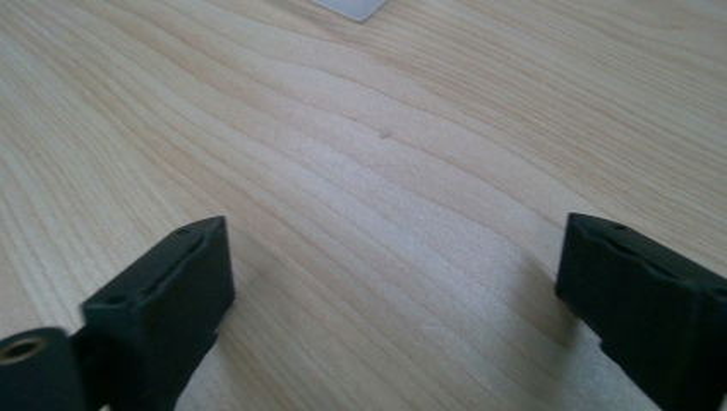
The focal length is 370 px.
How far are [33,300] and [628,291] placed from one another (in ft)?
0.454

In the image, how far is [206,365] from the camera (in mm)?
90

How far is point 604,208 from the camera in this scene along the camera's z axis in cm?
11.0

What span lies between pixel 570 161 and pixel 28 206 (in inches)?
6.57

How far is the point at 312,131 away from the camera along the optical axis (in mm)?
124

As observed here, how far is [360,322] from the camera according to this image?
95mm

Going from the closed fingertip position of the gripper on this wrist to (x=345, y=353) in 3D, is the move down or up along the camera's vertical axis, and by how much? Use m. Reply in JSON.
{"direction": "down", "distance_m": 0.028}

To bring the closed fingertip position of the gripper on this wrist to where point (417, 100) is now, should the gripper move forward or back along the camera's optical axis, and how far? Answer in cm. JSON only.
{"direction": "forward", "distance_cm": 1.8}

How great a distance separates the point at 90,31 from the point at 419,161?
14.1 cm

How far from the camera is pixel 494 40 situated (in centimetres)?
14.6

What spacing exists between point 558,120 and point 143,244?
0.448 feet

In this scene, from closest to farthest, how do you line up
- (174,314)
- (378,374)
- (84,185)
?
1. (174,314)
2. (378,374)
3. (84,185)

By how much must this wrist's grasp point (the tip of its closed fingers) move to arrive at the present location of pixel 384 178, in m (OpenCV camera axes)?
(-0.002, -0.017, 0.003)

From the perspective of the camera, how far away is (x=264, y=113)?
0.418ft

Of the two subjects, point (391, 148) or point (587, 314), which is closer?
point (587, 314)

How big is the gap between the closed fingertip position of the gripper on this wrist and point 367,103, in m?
0.048

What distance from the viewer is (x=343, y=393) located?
3.42 inches

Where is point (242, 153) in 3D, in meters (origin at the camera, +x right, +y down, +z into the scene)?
(-0.038, -0.017, 0.119)

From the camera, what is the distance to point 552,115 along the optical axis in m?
0.127

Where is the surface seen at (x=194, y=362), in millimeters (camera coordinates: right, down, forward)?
(-33, 31, 73)

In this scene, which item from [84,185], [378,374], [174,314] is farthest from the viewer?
[84,185]

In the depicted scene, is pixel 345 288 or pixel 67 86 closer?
pixel 345 288

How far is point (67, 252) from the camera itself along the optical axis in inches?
4.07

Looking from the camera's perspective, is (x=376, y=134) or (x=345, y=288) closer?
(x=345, y=288)

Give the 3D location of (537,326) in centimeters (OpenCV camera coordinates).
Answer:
(4.5, 3.0, 9.4)

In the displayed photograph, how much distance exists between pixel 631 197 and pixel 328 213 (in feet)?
0.301

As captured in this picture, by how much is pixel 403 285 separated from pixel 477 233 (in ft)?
0.087
